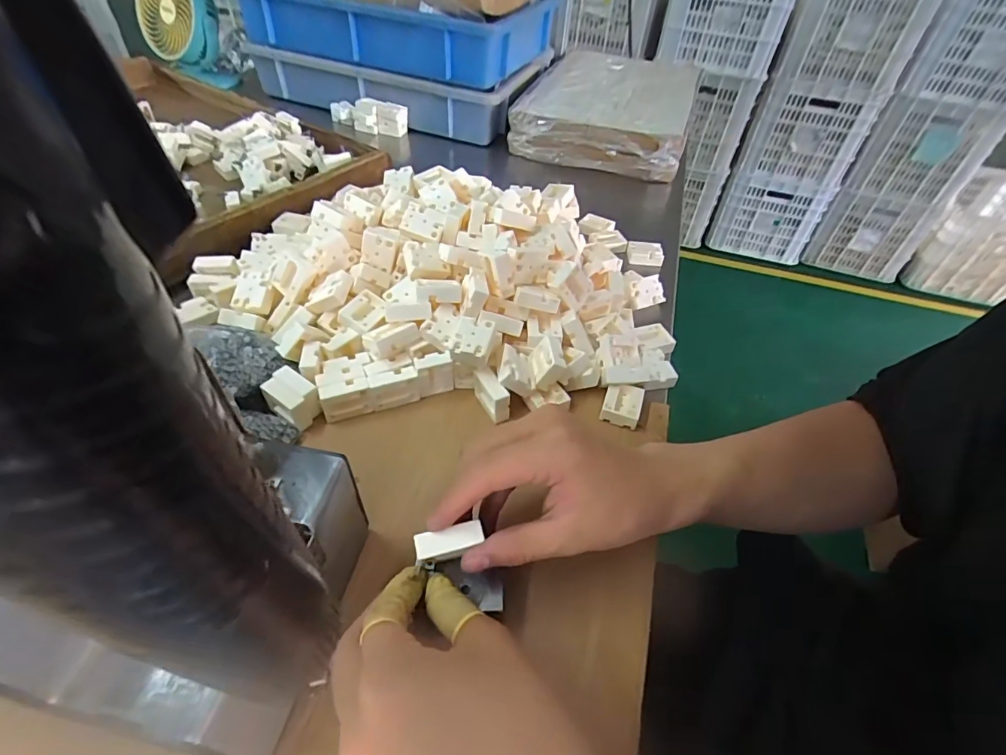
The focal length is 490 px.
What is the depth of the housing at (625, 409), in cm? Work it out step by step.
Endpoints: (628, 385), (617, 426)
Actual size ≈ 3.3 cm
Size in the image = √((628 − 617)² + (426 − 385)²) = 42 px
Depth = focal length × actual size ÷ size in the image = 490 × 3.3 ÷ 42 = 38.5 cm
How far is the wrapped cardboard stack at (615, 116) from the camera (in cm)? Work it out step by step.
Endpoints: (510, 108), (686, 140)
Actual size ≈ 27.9 cm
Size in the image = √((686 − 510)² + (140 − 108)²) = 179 px
Depth = focal length × actual size ÷ size in the image = 490 × 27.9 ÷ 179 = 76.4 cm
